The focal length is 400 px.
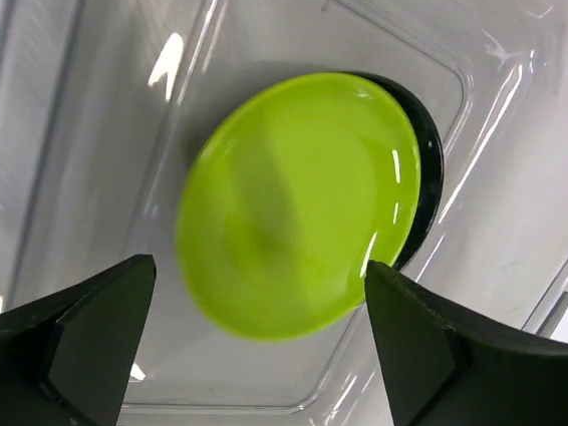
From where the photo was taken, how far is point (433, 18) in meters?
0.241

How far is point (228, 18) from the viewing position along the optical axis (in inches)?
7.87

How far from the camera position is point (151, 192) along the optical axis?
0.218 m

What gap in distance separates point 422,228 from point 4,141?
238 millimetres

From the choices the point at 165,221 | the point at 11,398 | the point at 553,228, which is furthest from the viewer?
the point at 553,228

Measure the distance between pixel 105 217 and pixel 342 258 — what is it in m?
0.142

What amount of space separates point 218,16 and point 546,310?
26.0 cm

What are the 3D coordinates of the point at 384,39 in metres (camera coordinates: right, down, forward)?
(0.059, -0.102, 0.235)

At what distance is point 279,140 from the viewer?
0.687 feet

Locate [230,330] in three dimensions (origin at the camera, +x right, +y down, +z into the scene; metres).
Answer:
(-0.030, 0.065, 0.216)

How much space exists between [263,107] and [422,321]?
13.9cm

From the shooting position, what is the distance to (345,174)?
23.2 centimetres

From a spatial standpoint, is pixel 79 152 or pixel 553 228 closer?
pixel 79 152

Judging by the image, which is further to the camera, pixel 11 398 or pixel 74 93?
pixel 74 93

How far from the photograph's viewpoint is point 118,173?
0.208 metres

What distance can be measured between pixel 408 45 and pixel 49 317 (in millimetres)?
238

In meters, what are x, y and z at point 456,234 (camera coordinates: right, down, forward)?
(0.140, 0.017, 0.322)

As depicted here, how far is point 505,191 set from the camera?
324mm

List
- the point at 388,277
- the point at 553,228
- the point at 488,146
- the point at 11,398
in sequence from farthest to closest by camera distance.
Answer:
the point at 553,228
the point at 488,146
the point at 388,277
the point at 11,398

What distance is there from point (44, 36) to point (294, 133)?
125mm

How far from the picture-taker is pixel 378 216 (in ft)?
0.811

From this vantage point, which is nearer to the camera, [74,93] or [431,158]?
[74,93]

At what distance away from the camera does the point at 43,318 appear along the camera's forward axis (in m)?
0.084
